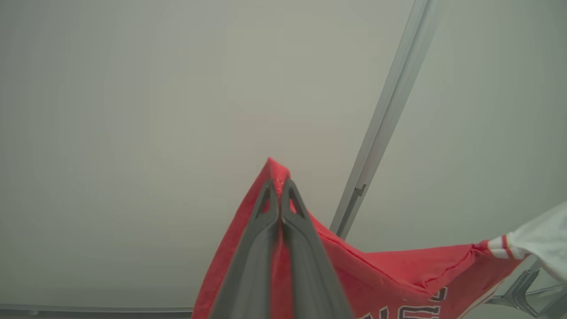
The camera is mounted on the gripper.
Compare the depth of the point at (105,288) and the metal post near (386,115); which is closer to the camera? The metal post near (386,115).
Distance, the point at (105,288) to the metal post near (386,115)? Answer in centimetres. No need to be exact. 70 cm.
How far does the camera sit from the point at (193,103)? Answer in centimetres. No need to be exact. 34 cm.
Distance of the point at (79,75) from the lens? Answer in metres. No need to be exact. 0.30 m.
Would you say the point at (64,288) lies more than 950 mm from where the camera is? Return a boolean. False
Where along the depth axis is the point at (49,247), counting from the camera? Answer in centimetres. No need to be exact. 41 cm.
